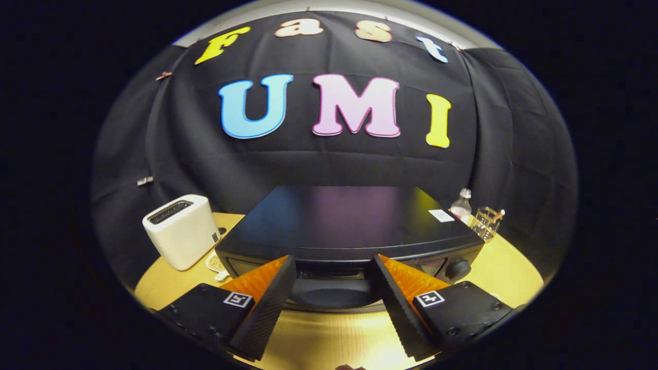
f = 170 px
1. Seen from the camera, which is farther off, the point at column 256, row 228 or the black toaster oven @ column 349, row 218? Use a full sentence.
Of the point at column 256, row 228 and the black toaster oven @ column 349, row 218, the one with the larger depth is the black toaster oven @ column 349, row 218.
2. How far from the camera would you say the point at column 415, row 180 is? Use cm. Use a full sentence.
The point at column 415, row 180 appears at a camera distance of 72.9cm.
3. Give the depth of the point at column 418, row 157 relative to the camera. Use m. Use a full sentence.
In this image, the depth of the point at column 418, row 157 is roughly 0.690m.
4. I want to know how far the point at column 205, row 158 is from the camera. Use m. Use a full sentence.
Looking through the camera, the point at column 205, row 158 is about 0.552m away.
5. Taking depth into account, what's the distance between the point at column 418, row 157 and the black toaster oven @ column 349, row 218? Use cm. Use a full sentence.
A string stretched from the point at column 418, row 157 to the black toaster oven @ column 349, row 218 would measure 64.3cm.
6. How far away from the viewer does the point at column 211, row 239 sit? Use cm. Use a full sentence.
From the viewpoint of this photo, the point at column 211, row 239 is 34.5cm away.
